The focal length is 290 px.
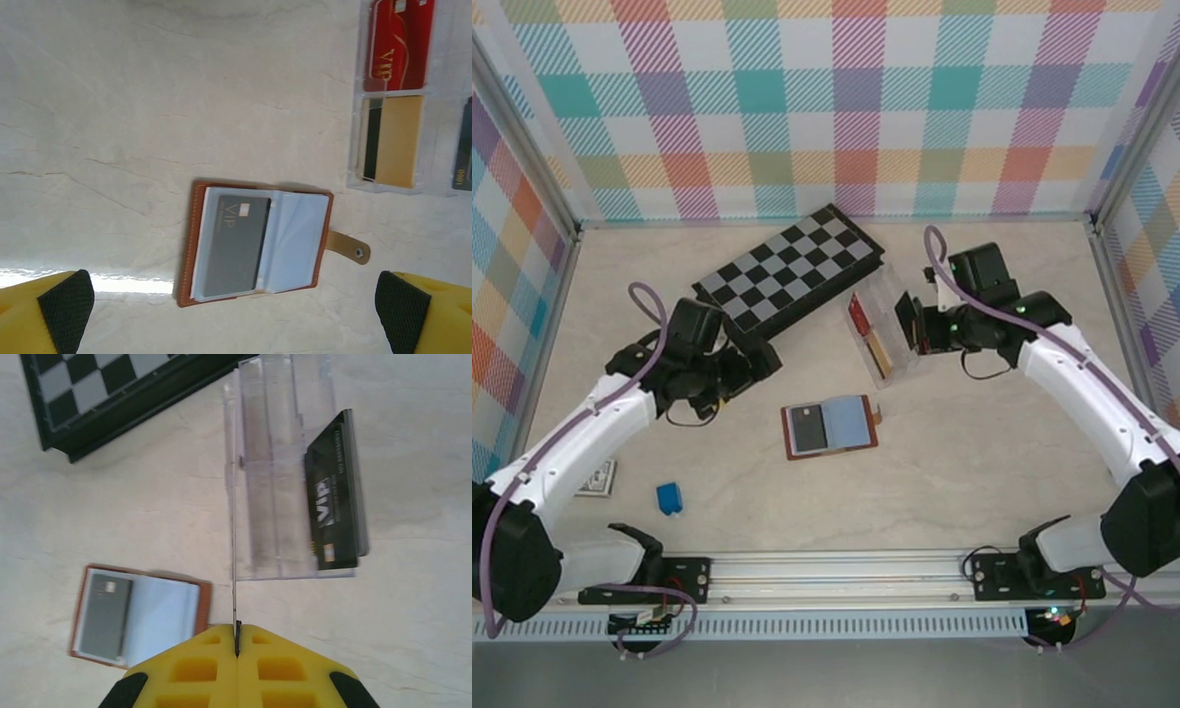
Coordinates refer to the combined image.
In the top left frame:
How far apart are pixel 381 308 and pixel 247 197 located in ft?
0.52

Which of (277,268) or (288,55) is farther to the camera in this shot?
(277,268)

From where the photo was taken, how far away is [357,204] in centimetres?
33.2

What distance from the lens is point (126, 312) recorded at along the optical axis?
0.22m

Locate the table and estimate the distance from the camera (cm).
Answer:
(148, 110), 20.0 cm

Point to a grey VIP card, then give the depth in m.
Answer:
(234,245), 0.243 m

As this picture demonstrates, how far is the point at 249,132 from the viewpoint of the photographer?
0.24 metres

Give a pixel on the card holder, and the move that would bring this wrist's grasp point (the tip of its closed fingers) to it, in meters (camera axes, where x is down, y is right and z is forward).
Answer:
(255, 247), offset (0.026, 0.019, 0.162)

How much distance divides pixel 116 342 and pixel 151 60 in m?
0.21

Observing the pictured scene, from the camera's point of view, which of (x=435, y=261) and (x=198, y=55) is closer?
(x=198, y=55)

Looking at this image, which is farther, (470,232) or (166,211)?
(470,232)

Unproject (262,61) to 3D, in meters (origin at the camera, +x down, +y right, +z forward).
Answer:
(-0.096, 0.025, 0.238)

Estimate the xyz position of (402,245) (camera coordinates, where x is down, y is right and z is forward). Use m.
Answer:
(0.094, 0.238, 0.399)

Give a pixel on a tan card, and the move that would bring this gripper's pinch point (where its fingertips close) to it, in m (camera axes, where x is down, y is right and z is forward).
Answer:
(394, 141), offset (-0.072, 0.161, 0.192)

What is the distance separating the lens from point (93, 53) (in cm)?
17.8

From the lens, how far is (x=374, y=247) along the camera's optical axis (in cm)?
36.5

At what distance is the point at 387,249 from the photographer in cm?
38.2

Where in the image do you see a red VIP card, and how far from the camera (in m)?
[398, 44], 0.271 m

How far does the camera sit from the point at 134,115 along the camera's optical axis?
196mm

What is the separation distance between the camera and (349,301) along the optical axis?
35.9 cm

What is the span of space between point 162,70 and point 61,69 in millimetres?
61

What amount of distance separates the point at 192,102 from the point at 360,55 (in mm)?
190
